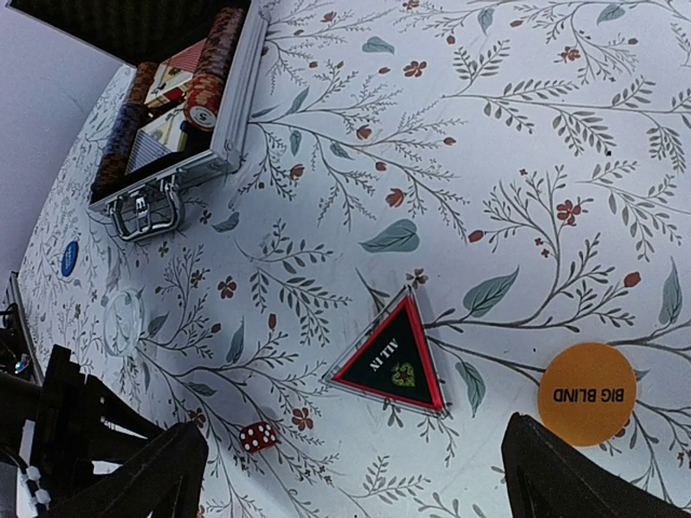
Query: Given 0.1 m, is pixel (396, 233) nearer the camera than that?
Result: no
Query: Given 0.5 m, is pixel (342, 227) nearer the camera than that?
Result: yes
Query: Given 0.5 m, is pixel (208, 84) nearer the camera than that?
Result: yes
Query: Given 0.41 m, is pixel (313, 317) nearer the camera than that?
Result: yes
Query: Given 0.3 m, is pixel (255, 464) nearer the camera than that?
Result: yes
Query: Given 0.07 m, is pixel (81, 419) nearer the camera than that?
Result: no
